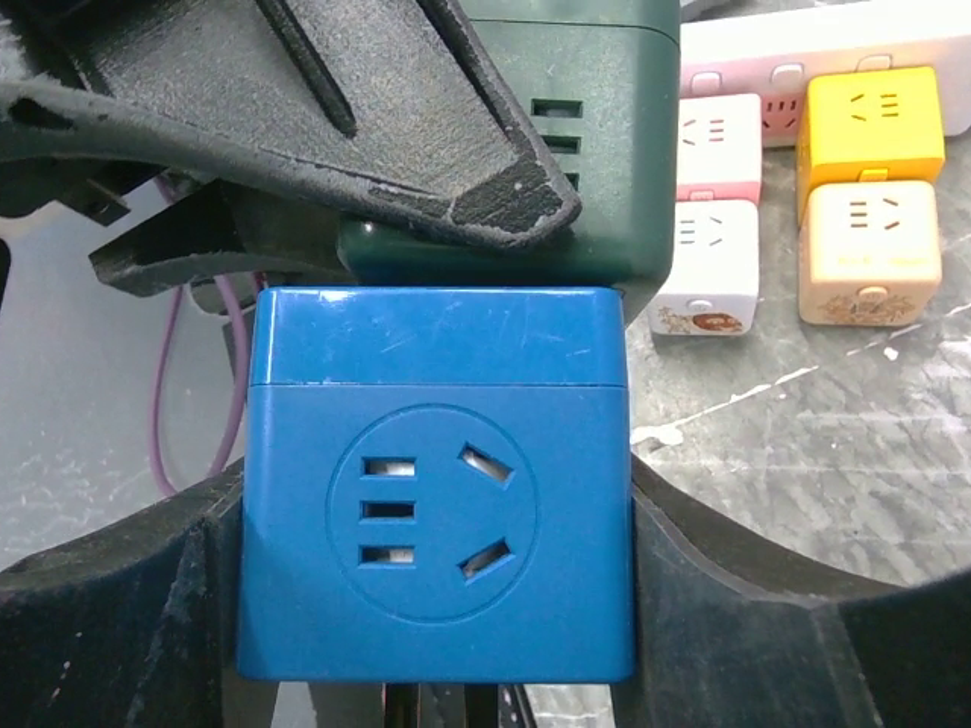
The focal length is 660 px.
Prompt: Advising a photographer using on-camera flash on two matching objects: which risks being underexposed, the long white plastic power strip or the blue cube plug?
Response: The long white plastic power strip

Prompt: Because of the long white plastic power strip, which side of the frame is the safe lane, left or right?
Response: Left

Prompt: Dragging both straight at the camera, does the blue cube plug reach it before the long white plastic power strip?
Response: Yes

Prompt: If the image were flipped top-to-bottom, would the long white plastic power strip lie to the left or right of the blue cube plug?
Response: Right

